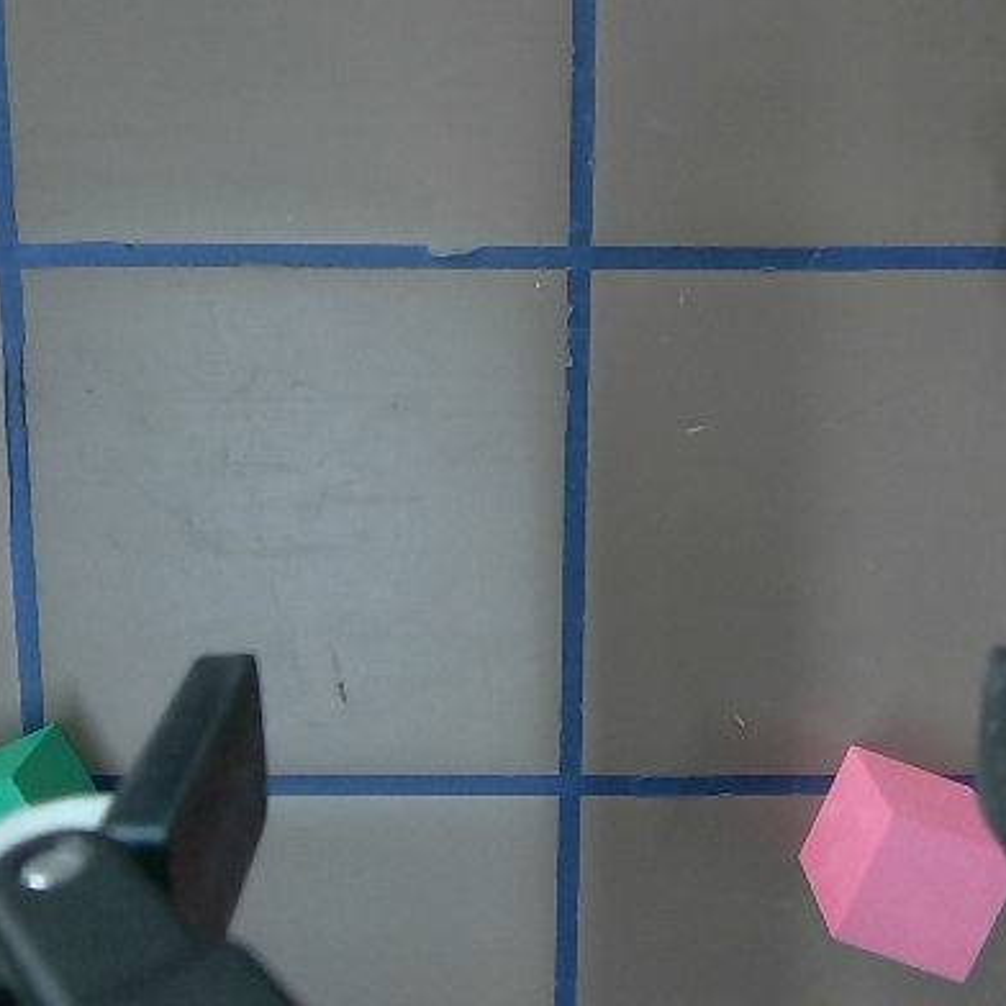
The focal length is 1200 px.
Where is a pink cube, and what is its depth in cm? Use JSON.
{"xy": [904, 863], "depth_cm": 47.5}
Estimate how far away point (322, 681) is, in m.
0.53
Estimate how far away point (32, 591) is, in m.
0.52
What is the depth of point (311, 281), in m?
0.50
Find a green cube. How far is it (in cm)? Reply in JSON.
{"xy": [37, 768], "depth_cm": 50.1}
